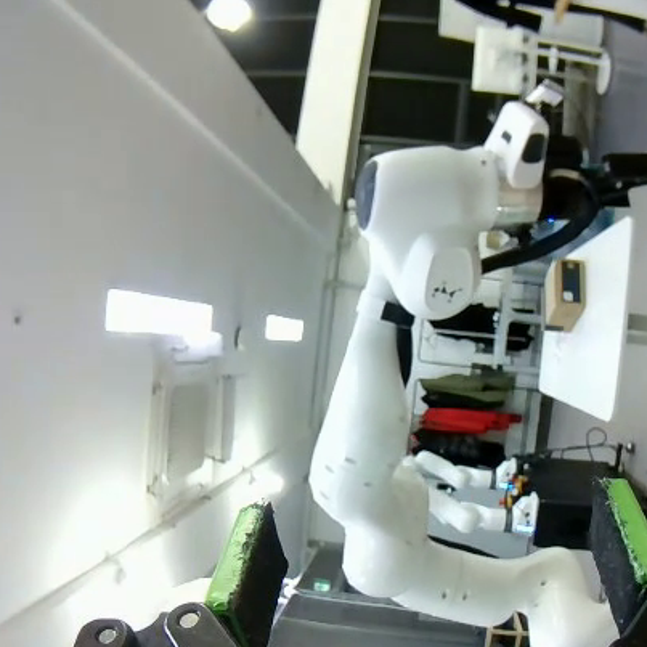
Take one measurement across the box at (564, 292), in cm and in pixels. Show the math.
Real size ≈ 24.9 cm
Opposite edges: (564, 259), (564, 329)
Size in pixels = 329 - 259 = 70 px
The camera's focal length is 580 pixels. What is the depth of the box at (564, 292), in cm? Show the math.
Depth = focal length * real size / size in pixels = 580 * 24.9 / 70 = 206.3 cm
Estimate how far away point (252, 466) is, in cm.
387.8
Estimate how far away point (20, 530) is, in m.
1.618
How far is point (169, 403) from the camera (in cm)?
268.5
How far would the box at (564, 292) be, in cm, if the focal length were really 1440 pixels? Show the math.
Depth = focal length * real size / size in pixels = 1440 * 24.9 / 70 = 512.2 cm
